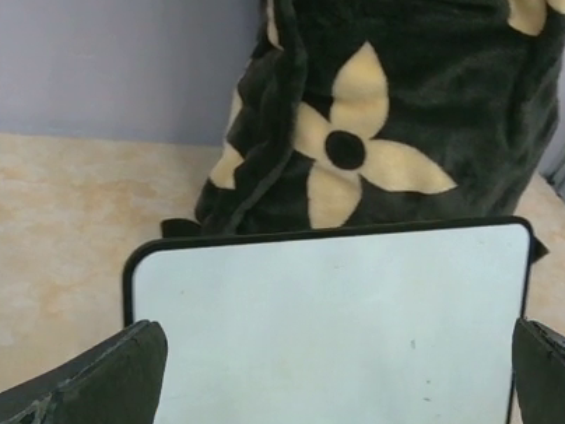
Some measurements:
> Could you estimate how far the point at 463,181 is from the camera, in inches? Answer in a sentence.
From the lens, the point at 463,181 is about 19.3 inches away.
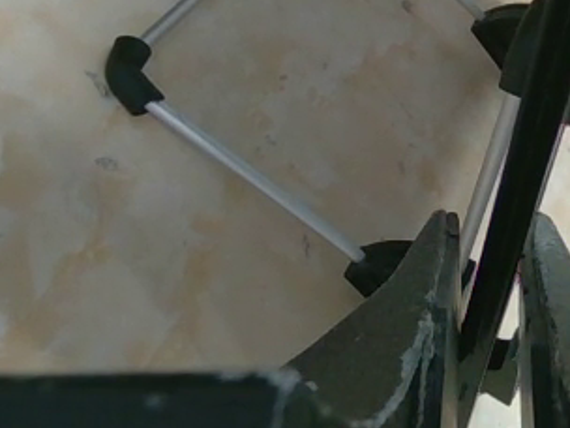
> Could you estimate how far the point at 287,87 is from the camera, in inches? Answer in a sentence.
From the lens, the point at 287,87 is about 11.8 inches away.
